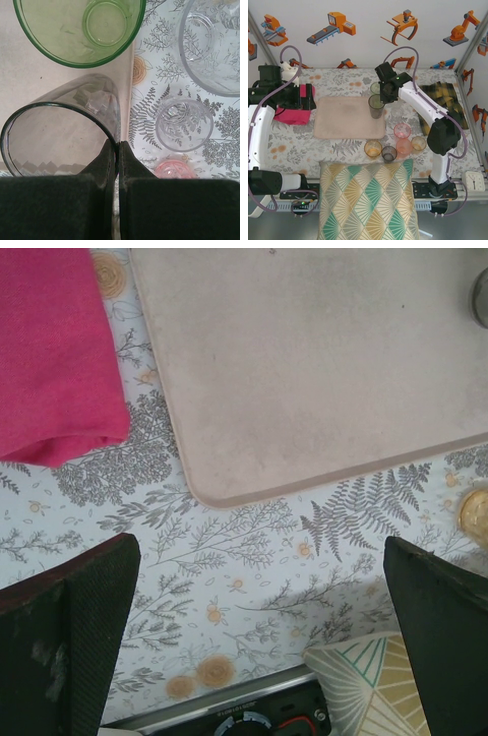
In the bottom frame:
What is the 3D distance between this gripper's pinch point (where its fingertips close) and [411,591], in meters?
0.055

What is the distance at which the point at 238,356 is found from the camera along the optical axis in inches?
14.85

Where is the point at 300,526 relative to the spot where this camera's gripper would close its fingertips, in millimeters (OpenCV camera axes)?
(54, 17, 270)

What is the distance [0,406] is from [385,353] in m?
0.351

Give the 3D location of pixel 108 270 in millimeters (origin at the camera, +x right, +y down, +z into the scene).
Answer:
(-119, -195, 351)

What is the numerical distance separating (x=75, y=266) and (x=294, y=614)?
1.273ft

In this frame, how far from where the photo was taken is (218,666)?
17.03 inches

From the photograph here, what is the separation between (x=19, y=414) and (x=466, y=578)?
0.331 m

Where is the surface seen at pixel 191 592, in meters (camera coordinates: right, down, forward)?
(-0.054, 0.105, 0.414)

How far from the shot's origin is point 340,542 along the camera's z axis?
429 millimetres

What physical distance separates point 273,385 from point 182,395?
3.49 inches

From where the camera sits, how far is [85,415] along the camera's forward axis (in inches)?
13.29

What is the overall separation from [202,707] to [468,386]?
0.453m

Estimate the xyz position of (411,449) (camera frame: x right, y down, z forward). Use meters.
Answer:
(0.179, -0.046, 0.420)

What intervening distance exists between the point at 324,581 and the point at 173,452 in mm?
212

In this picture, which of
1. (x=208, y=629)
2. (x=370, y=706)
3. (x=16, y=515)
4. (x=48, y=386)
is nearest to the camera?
(x=48, y=386)

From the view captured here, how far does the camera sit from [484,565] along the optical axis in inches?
18.18

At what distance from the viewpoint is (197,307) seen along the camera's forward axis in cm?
36.5

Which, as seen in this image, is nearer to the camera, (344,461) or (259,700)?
(344,461)

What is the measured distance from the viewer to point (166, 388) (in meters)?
0.371

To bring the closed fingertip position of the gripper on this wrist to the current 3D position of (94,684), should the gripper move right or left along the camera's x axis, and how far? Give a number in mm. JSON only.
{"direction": "left", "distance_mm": 48}

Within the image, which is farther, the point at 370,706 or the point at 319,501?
the point at 319,501

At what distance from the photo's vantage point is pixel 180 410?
0.378 m

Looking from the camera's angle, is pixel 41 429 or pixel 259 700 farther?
pixel 259 700

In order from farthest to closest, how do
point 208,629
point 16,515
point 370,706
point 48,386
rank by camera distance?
point 208,629, point 16,515, point 370,706, point 48,386

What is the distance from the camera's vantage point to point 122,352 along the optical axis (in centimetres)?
36.4

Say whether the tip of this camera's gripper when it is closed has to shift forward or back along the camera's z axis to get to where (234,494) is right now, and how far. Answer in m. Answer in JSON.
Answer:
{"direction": "forward", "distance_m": 0.250}
